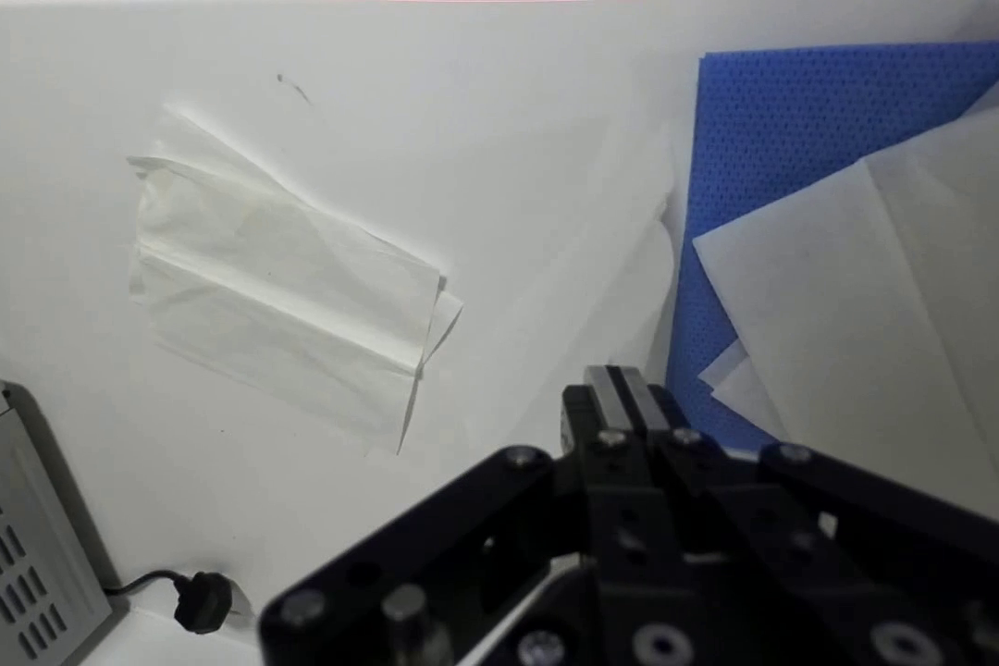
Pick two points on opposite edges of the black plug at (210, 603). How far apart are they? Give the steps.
Physical span: about 4.9 cm
Edge pixels: (178, 603), (231, 603)
Apparent span = 231 - 178 = 53 px
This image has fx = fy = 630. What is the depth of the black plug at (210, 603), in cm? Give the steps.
Depth = focal length * physical span / apparent span = 630 * 4.9 / 53 = 58.2 cm
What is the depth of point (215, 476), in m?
0.507
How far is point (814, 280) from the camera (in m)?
0.272
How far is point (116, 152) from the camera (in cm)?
37.9
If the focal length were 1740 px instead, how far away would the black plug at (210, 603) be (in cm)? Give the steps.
Depth = focal length * physical span / apparent span = 1740 * 4.9 / 53 = 160.9 cm
